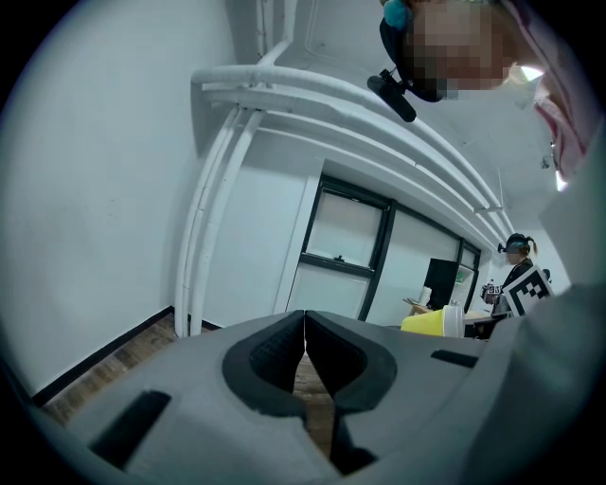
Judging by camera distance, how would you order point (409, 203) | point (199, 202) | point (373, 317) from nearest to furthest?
point (199, 202)
point (409, 203)
point (373, 317)

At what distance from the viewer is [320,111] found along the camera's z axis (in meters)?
0.810

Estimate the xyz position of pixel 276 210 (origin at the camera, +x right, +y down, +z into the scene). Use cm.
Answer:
(-20.7, -25.5, 112.3)

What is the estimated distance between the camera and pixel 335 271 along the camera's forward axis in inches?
59.01

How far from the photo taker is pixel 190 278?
887 mm

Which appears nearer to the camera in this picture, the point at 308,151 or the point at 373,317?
the point at 308,151

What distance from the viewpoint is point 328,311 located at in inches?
59.79

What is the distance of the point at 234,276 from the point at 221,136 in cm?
110.7

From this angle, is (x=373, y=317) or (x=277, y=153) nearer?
(x=277, y=153)

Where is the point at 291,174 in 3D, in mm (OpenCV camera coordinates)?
(-89, -563, 1122)

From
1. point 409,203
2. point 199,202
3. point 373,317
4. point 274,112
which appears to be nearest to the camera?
point 199,202

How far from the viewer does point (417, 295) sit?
1620mm

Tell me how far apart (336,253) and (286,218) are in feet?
2.323

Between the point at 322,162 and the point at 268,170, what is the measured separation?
18.33 inches

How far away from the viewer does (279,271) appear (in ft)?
3.753

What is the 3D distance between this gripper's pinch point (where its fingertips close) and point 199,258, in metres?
1.035

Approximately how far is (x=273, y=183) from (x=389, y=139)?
3.271 ft

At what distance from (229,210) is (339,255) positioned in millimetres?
1162

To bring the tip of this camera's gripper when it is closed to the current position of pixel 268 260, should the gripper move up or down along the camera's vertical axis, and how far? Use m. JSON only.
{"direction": "down", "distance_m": 0.087}

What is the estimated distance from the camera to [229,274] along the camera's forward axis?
110.6 centimetres

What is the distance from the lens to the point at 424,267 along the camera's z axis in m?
1.618

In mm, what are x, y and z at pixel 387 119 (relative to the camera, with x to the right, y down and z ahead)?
(667, -958, 814)

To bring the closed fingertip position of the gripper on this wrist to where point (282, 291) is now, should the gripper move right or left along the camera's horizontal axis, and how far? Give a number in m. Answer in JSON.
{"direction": "left", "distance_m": 0.168}

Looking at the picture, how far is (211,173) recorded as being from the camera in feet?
2.829

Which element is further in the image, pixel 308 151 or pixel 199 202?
pixel 308 151

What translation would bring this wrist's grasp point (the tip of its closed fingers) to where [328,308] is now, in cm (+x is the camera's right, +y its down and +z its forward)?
(28.5, 68.6, 140.7)

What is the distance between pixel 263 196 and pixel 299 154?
1.571 feet
